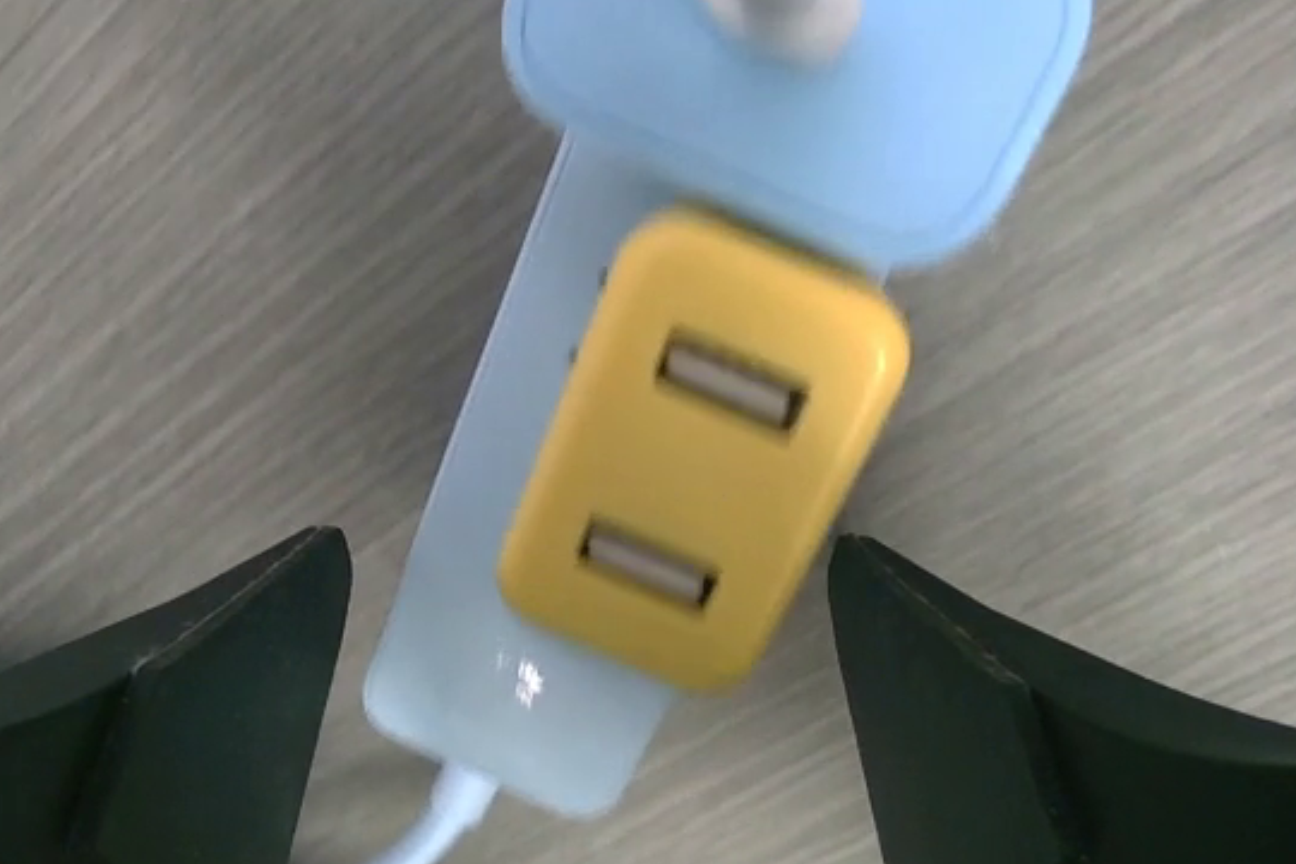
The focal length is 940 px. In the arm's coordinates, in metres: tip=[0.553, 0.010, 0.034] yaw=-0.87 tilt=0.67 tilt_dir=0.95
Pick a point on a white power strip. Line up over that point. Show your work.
White power strip: at (471, 687)
Spot straight below the gripper: (599, 534)
Error right in the picture ≈ -0.013 m
Error up in the picture ≈ -0.014 m
Picture right, in the arm's axes = (cos(yaw), sin(yaw)) = (cos(-0.87), sin(-0.87)) = (0.645, -0.764)
Picture up, in the arm's axes = (-sin(yaw), cos(yaw)) = (0.764, 0.645)
Move = error right × picture right + error up × picture up = -0.013 × (0.645, -0.764) + (-0.014) × (0.764, 0.645) = (-0.019, 0.001) m
New position = tip + move = (0.553, 0.010) + (-0.019, 0.001) = (0.534, 0.011) m
Distance to move = √((-0.019)² + 0.001²) = 0.019 m
Lined up before moving (within 0.02 m)? 0.019 < 0.02, so yes
